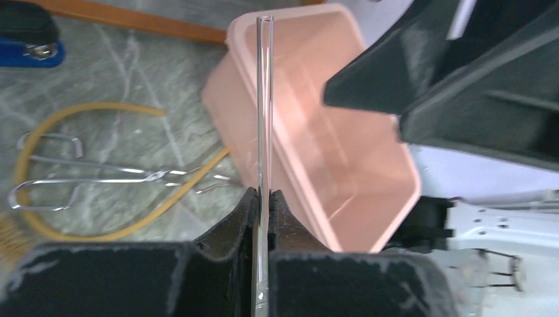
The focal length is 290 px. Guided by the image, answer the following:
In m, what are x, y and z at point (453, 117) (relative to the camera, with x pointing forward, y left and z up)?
(0.100, -0.062, 0.015)

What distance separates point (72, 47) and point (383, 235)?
409 mm

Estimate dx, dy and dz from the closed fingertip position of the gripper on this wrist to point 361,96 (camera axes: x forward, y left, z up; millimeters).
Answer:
(9, -52, 53)

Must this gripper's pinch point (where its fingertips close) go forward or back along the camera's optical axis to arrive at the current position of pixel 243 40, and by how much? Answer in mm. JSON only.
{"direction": "forward", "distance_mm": 112}

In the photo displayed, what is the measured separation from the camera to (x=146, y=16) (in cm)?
33.2

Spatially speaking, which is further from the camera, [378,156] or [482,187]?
[482,187]

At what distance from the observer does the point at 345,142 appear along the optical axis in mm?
466

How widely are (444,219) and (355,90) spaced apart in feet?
1.22

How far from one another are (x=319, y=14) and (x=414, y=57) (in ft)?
0.71

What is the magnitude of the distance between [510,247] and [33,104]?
59.0 centimetres

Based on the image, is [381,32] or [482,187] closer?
[381,32]

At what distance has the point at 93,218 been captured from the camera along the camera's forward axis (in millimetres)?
286

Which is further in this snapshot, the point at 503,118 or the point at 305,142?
the point at 305,142

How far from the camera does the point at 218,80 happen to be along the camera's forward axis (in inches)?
12.71

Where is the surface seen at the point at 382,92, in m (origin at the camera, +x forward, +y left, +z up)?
(0.162, -0.059, 0.038)

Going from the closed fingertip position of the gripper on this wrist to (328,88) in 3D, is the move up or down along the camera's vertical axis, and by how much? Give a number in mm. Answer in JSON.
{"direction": "up", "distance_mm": 55}

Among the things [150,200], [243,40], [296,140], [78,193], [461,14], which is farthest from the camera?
[296,140]

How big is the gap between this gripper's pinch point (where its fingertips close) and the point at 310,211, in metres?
0.14

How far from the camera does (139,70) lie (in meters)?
0.34

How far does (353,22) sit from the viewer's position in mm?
382

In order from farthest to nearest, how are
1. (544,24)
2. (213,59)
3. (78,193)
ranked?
(213,59)
(78,193)
(544,24)

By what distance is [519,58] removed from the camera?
97 mm

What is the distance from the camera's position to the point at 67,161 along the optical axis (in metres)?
0.28

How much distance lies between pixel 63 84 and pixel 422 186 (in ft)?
2.43

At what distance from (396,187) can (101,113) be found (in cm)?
40.4

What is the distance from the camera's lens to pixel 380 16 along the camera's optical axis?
573 mm

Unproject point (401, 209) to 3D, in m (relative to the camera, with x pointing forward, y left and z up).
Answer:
(0.381, -0.165, -0.065)
